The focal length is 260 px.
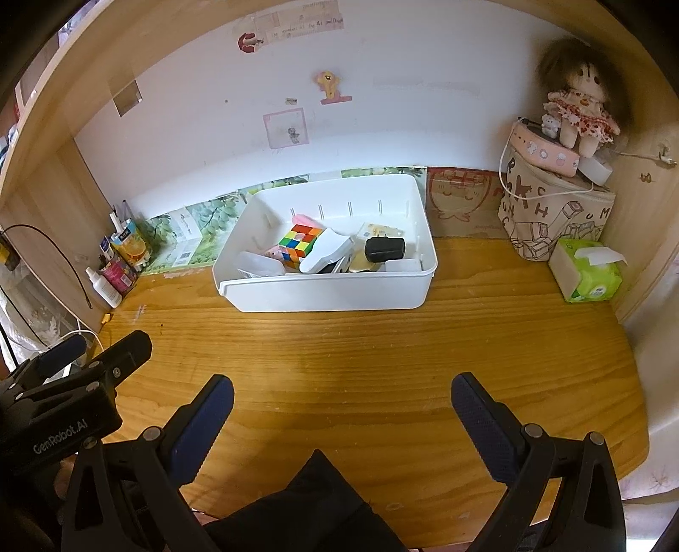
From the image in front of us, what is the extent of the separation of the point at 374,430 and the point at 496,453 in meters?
0.234

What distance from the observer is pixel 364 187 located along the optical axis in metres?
0.453

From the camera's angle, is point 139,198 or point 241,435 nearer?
point 241,435

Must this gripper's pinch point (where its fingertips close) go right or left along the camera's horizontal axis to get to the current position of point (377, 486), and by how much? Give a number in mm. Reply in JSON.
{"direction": "right", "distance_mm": 36}

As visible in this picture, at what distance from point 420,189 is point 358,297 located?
0.873ft

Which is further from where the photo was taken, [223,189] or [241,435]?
[223,189]

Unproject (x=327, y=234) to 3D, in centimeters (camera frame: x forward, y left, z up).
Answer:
(40.0, 2.5, 10.3)

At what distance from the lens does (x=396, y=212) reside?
1.595ft

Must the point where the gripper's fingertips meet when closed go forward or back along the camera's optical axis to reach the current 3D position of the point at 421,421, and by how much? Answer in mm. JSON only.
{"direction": "forward", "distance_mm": 141}

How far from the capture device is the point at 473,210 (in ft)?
1.548

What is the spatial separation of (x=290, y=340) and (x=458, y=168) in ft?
1.366

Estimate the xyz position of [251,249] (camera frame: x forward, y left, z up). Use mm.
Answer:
(458, 172, 93)

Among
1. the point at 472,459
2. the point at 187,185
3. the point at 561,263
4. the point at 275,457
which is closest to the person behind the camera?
the point at 472,459

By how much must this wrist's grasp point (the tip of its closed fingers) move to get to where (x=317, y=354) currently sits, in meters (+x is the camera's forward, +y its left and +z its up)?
(0.215, 0.036, -0.035)

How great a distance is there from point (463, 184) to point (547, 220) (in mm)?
182

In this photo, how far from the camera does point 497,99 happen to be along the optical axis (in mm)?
281

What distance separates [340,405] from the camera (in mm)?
298

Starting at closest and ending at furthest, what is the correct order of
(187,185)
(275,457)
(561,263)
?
(275,457) → (561,263) → (187,185)

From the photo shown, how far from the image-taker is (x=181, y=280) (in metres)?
0.491

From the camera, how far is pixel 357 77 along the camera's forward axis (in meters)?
0.294

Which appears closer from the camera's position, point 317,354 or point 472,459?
point 472,459

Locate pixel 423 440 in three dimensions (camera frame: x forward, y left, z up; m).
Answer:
(0.257, -0.090, -0.159)

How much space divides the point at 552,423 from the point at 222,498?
1.411 ft

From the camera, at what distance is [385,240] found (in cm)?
38.5

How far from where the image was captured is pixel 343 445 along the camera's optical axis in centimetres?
26.8

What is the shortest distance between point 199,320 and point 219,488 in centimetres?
28.3

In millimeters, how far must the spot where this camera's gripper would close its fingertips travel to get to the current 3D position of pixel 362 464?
192
